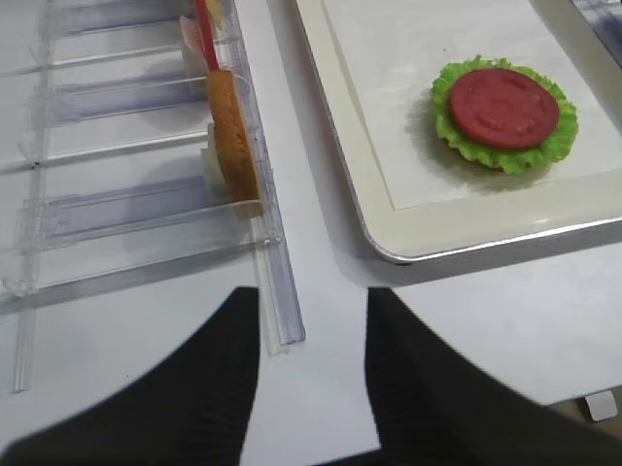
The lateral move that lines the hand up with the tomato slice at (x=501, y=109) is fifteen centimetres right.
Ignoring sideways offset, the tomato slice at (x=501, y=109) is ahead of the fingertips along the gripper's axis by twenty-seven centimetres.
